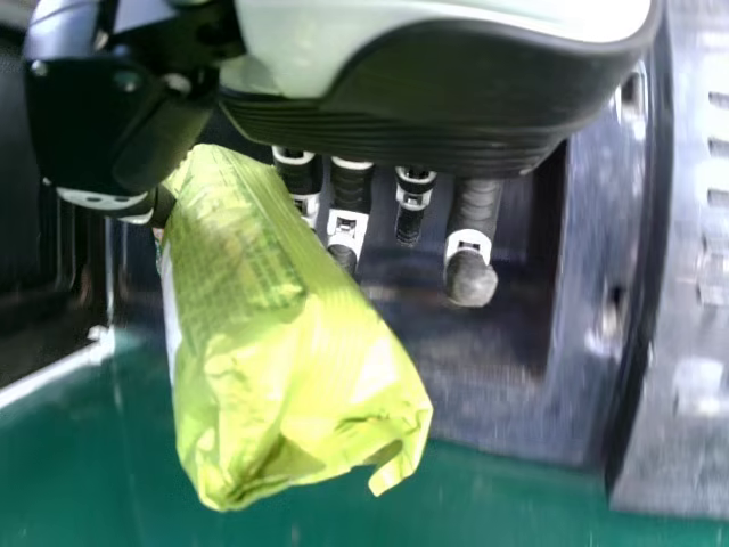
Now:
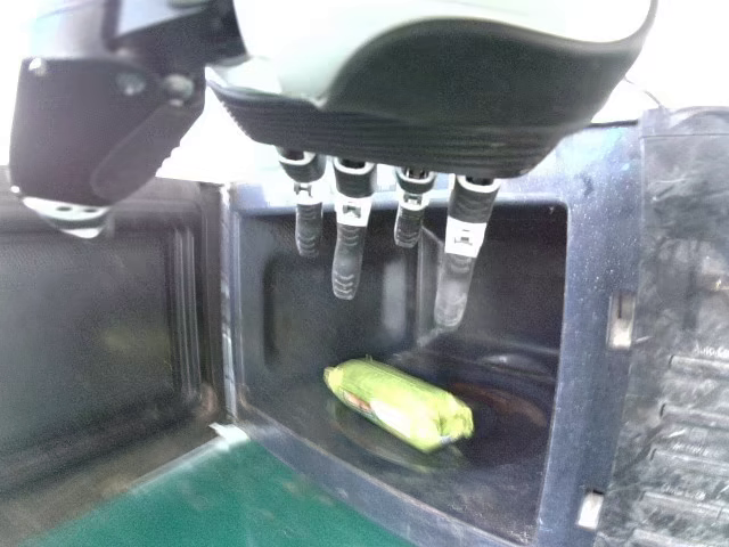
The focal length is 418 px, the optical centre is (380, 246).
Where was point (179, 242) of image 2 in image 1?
hidden
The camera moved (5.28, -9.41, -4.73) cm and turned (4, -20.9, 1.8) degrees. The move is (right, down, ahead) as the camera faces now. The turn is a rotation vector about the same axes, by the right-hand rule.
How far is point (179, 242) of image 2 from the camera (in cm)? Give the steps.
In image 1: hidden, so can't triangulate
Estimated depth ≈ 34.9 cm
